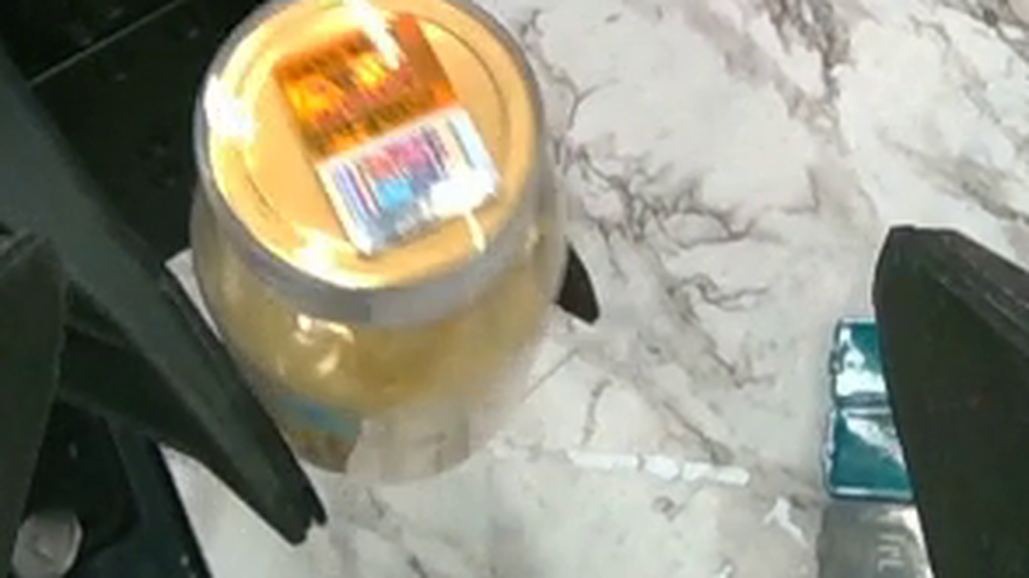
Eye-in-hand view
> Please report the distance between the lens and the gold-labelled lid seen at (372,131). A rough figure will do.
15 cm.
> What does the gold-labelled lid seen at (372,131) measure across? A rough figure will do.
4 cm.
> The jar seen at (379,204) is how far from the camera? A rough figure will do.
15 cm.
